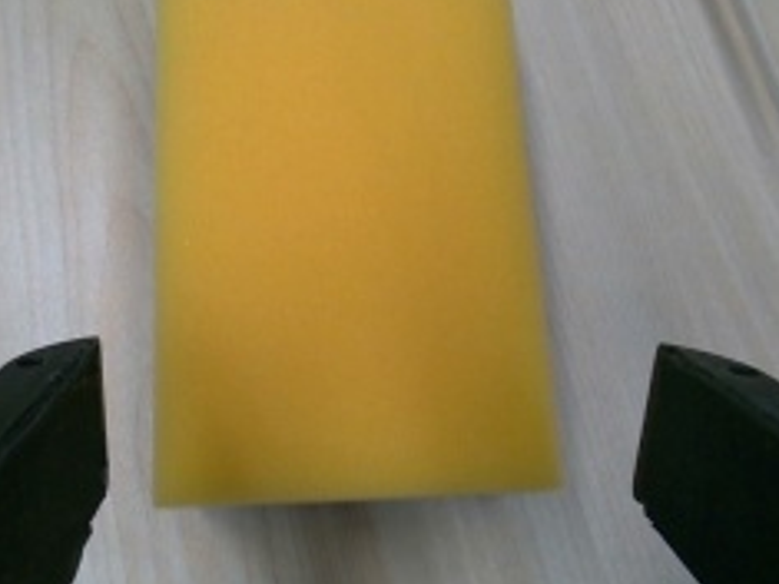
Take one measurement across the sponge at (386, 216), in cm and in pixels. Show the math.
True span ≈ 6.9 cm
Endpoints: (155, 223), (533, 212)
Apparent span = √((533 − 155)² + (223 − 212)²) = 378 px
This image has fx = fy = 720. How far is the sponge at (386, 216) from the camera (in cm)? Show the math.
Depth = focal length × true span ÷ apparent span = 720 × 6.9 ÷ 378 = 13.1 cm
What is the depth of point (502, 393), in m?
0.124
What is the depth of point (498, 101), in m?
0.135
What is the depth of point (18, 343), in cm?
16.1
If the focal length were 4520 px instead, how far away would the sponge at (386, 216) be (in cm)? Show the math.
Depth = focal length × true span ÷ apparent span = 4520 × 6.9 ÷ 378 = 82.5 cm
